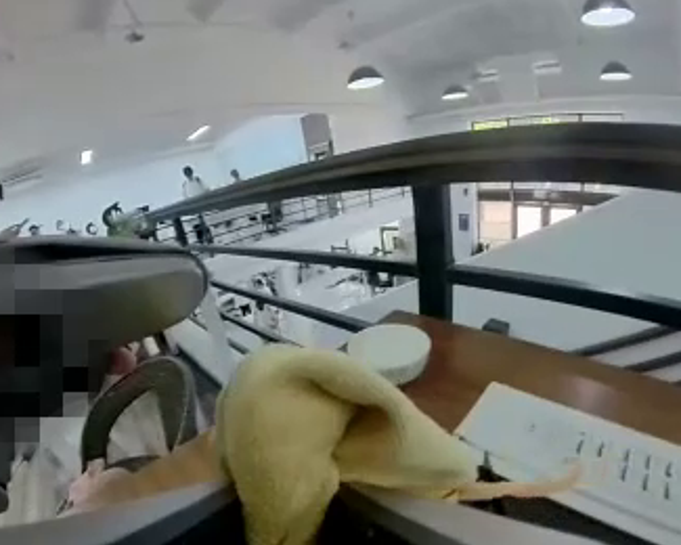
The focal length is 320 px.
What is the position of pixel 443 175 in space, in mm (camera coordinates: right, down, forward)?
(167, -160, 512)

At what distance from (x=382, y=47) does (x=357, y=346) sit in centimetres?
602.3

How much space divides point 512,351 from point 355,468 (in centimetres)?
39.1

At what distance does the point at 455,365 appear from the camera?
39.2 centimetres

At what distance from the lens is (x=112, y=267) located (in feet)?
0.29

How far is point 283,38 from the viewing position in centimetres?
427.5

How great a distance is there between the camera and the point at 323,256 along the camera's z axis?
0.83 meters

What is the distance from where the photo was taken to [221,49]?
153.60 inches

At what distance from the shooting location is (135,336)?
9.2 centimetres

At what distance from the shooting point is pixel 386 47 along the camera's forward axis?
4926mm

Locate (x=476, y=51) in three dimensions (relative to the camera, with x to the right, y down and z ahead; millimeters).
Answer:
(2316, -3710, 4766)

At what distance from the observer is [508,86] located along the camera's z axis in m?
5.04

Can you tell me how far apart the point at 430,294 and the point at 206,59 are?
492.6 cm

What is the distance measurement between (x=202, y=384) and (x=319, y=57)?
5199 mm

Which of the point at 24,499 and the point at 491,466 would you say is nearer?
the point at 491,466

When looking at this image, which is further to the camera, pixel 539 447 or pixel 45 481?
pixel 45 481

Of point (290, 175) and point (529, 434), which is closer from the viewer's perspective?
point (529, 434)
